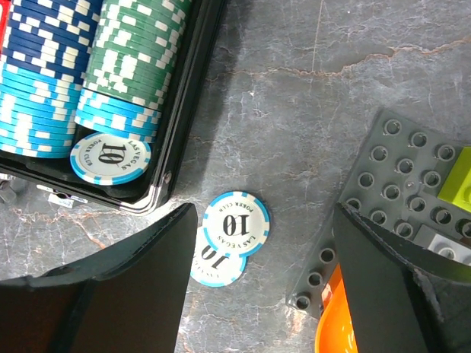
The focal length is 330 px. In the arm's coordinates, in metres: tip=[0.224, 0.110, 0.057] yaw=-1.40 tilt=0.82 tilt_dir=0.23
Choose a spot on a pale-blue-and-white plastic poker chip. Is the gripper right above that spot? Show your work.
Pale-blue-and-white plastic poker chip: at (237, 215)
Where the gripper would land: (272, 194)
Error right in the picture ≈ -0.021 m
Error up in the picture ≈ -0.012 m
Picture right, in the arm's axes = (cos(yaw), sin(yaw)) = (cos(-1.40), sin(-1.40)) = (0.170, -0.985)
Picture up, in the arm's axes = (-sin(yaw), cos(yaw)) = (0.985, 0.170)
Move = error right × picture right + error up × picture up = -0.021 × (0.170, -0.985) + (-0.012) × (0.985, 0.170) = (-0.015, 0.019) m
New position = tip + move = (0.224, 0.110) + (-0.015, 0.019) = (0.209, 0.129) m
Distance to move = √((-0.015)² + 0.019²) = 0.024 m
Lined up (within 0.02 m)? 0.024 ≥ 0.02, so no
